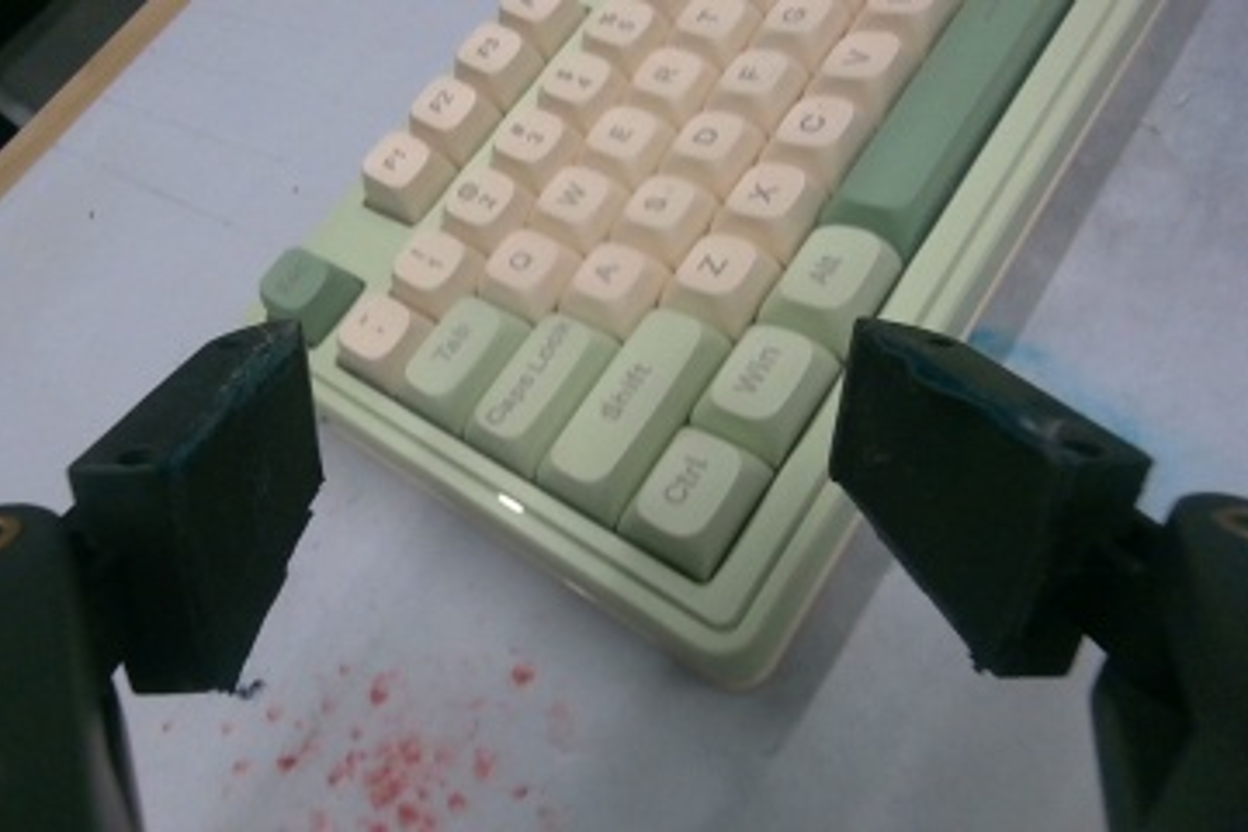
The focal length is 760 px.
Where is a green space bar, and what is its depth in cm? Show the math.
Location: (903, 182)
Edge pixels: (906, 87), (985, 137)
Apparent size = √((985 - 906)² + (137 - 87)²) = 93 px
Physical size ≈ 1.8 cm
Distance = focal length × physical size / apparent size = 760 × 1.8 / 93 = 14.7 cm
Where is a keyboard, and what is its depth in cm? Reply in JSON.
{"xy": [681, 182], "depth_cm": 15.3}
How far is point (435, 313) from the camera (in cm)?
16.1
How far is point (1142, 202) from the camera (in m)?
0.15
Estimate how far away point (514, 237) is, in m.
0.16
